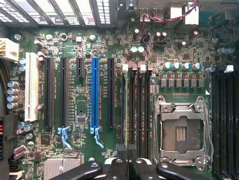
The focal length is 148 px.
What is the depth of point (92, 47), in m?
0.202
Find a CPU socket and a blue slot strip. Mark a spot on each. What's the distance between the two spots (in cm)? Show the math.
CPU socket: pixel (181, 131), depth ≈ 20.0 cm
Blue slot strip: pixel (95, 93), depth ≈ 19.3 cm
Offset across the image ≈ 12.7 cm
Depth offset = 20.0 - 19.3 = 0.7 cm
Total distance = √(offset across the image² + depth offset²) = √(12.7² + 0.7²) = 12.7 cm
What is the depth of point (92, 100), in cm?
19.2
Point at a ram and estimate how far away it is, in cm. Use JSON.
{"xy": [126, 112], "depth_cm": 19.5}
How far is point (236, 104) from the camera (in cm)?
20.4
